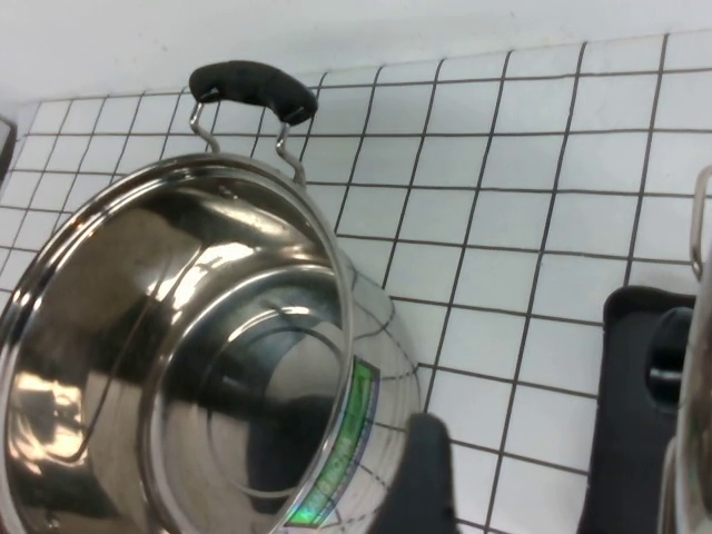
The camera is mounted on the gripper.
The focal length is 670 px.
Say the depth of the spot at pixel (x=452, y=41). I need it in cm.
Somewhere near 47.1 cm.

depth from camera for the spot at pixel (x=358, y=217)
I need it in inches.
Its depth is about 18.7 in.

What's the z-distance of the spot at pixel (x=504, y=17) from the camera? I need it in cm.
Around 43.8 cm.

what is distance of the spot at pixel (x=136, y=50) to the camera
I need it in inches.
Roughly 21.9 in.

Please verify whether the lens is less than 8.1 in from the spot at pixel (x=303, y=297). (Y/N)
N.

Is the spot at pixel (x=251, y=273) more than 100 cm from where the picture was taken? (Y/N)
N.

